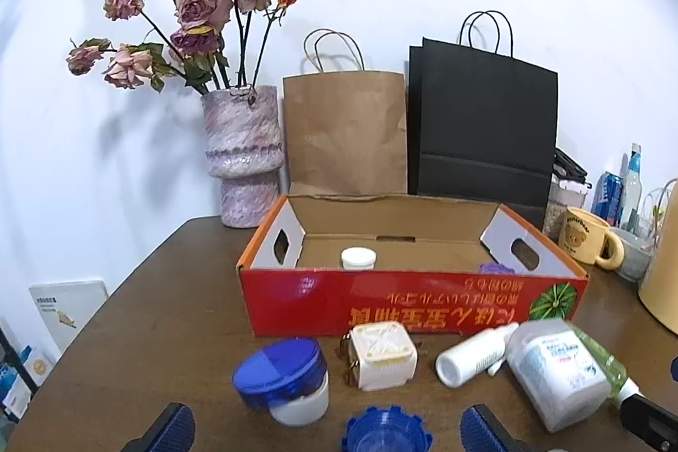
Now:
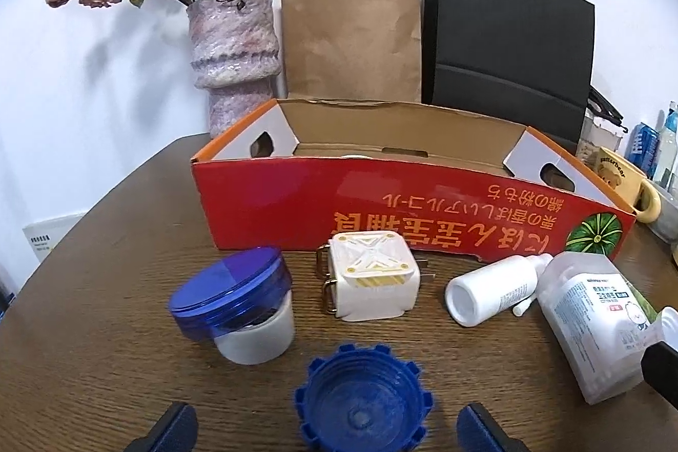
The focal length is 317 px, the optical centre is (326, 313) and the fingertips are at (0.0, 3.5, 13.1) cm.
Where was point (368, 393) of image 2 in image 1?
[387, 438]
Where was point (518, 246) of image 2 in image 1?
[490, 320]
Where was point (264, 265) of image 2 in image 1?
[309, 356]
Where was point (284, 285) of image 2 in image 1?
[322, 369]
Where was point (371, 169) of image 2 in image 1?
[376, 274]
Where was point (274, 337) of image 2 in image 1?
[317, 405]
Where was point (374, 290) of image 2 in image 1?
[385, 368]
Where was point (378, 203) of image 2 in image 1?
[383, 300]
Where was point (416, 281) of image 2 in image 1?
[415, 359]
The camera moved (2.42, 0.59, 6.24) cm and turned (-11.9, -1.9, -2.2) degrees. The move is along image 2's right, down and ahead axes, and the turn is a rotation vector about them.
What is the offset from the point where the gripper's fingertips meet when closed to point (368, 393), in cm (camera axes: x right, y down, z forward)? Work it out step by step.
Same point in image 1: (387, 438)
Lens distortion: too large to triangulate
Depth ≈ 13.4 cm
Right of the camera ≈ 1.9 cm
Down from the camera ≈ 3.5 cm
Offset = (right, down, depth) - fingertips = (1.9, 3.5, 13.4) - (0.0, 3.5, 13.1) = (1.9, 0.0, 0.3) cm
Between the fingers? yes
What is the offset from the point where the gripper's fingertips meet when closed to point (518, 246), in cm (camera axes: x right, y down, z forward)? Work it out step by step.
Same point in image 1: (490, 320)
Lens distortion: too large to triangulate
Depth ≈ 18.6 cm
Right of the camera ≈ 13.3 cm
Down from the camera ≈ -4.6 cm
Offset = (right, down, depth) - fingertips = (13.3, -4.6, 18.6) - (0.0, 3.5, 13.1) = (13.3, -8.1, 5.5) cm
Between the fingers? no
